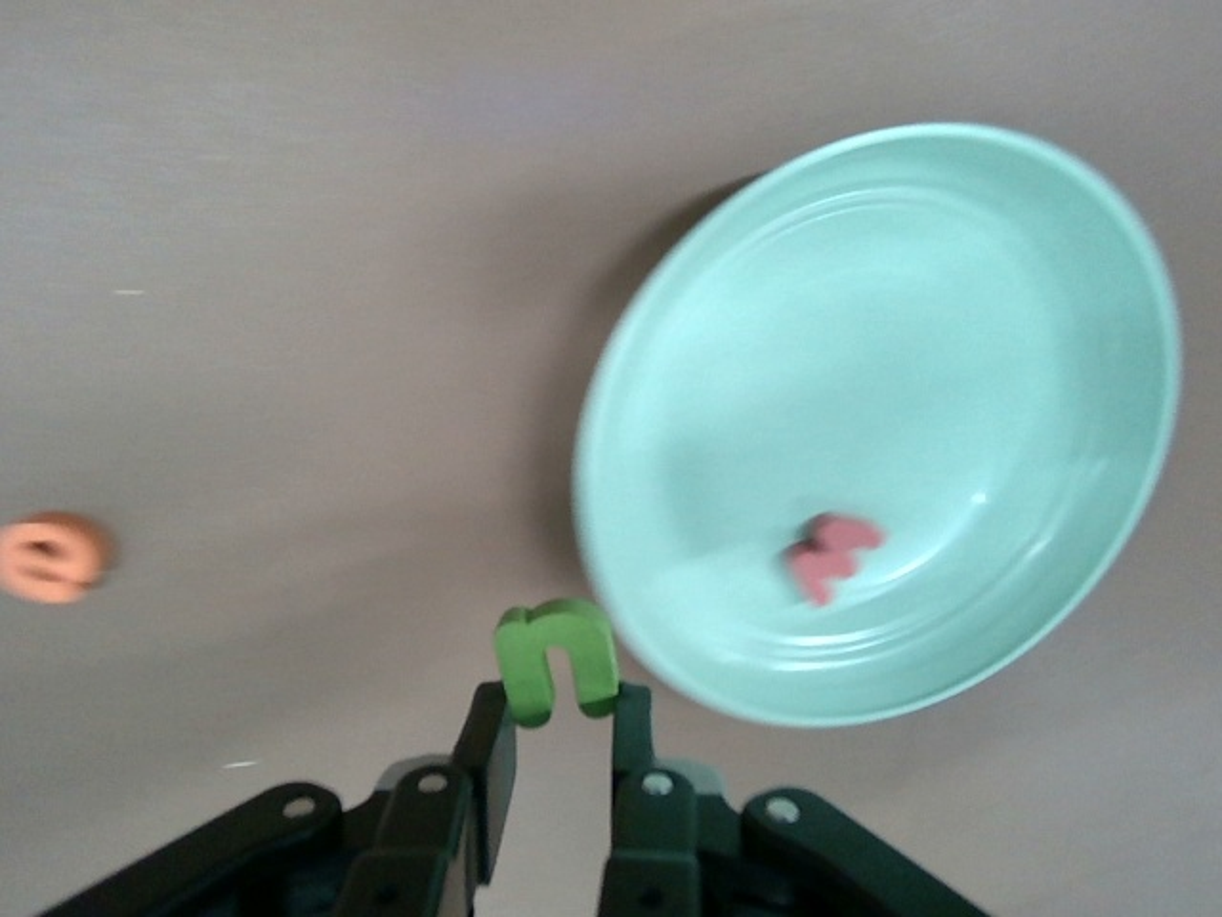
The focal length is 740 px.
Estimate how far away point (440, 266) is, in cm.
21.2
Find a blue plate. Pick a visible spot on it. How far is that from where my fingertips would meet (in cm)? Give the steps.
Where the fingertips would meet: at (567, 730), depth ≈ 16.4 cm
Blue plate: at (913, 335), depth ≈ 24.0 cm
Forward = object depth - fingertip depth = 24.0 - 16.4 = 7.6 cm
Right of the fingertips ≈ 10.8 cm
Down from the fingertips ≈ -10.1 cm
Distance = √(forward² + right² + down²) = √(7.6² + 10.8² + (-10.1)²) = 16.6 cm
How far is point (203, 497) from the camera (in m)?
0.223
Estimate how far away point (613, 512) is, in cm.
23.0
